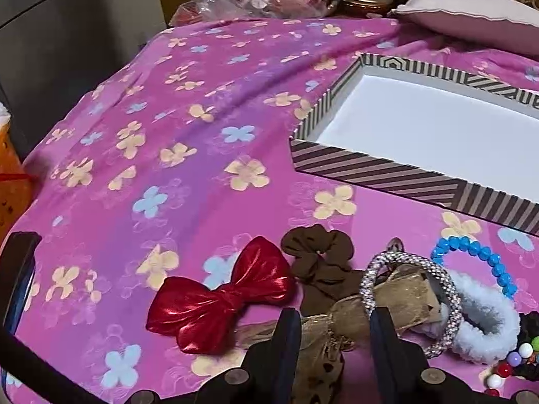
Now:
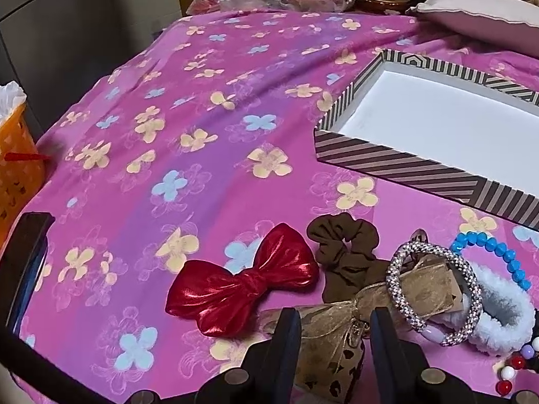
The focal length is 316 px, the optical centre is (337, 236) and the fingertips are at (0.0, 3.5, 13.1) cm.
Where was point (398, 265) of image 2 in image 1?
[372, 277]
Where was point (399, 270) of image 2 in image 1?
[373, 282]
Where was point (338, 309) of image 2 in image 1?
[314, 323]
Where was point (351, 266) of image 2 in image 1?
[327, 278]
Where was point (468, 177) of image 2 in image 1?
[448, 180]
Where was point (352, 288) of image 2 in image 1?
[329, 301]
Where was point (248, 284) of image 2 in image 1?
[225, 300]
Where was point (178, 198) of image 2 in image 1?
[159, 213]
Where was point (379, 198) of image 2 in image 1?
[358, 206]
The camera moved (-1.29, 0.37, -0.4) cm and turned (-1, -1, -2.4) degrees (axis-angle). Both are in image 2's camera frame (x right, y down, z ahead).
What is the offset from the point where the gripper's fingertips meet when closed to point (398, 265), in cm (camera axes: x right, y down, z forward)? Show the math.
Same point in image 1: (372, 277)
Lens distortion: small
Corrected for the turn = (372, 277) rotated by (1, 1, 2.4) degrees = (376, 273)
Disparity in x = 376 - 398 = -22 px
Pixels from centre = 376 - 337 = 39 px
Depth = (focal length * move right - pixels from centre * move ahead) / disparity = (316 * (-1.29) - 39 * (-0.4)) / (-22) = (-407.64 - (-15.6)) / (-22) = -392.04 / (-22) = 17.8 cm
Right of the camera = (x - centre x) * depth / focal length = (398 - 337) * 17.8 / 316 = 3.4 cm
Down from the camera = (y - centre y) * depth / focal length = (265 - 236) * 17.8 / 316 = 1.6 cm
From the fingertips = (right, down, depth) - fingertips = (3.4, 1.6, 17.8) - (0.0, 3.5, 13.1) = (3.4, -1.9, 4.7) cm
Would the fingertips close on that exact spot? no
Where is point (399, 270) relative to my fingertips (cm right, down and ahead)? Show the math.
Same point in image 1: (373, 282)
Lens distortion: small
Corrected for the turn = (373, 282) rotated by (1, 1, 2.4) degrees = (377, 278)
Disparity in x = 377 - 399 = -22 px
Pixels from centre = 377 - 337 = 40 px
Depth = (focal length * move right - pixels from centre * move ahead) / disparity = (316 * (-1.29) - 40 * (-0.4)) / (-22) = (-407.64 - (-16)) / (-22) = -391.64 / (-22) = 17.8 cm
Right of the camera = (x - centre x) * depth / focal length = (399 - 337) * 17.8 / 316 = 3.5 cm
Down from the camera = (y - centre y) * depth / focal length = (270 - 236) * 17.8 / 316 = 1.9 cm
From the fingertips = (right, down, depth) - fingertips = (3.5, 1.9, 17.8) - (0.0, 3.5, 13.1) = (3.5, -1.6, 4.7) cm
Would the fingertips close on that exact spot? no
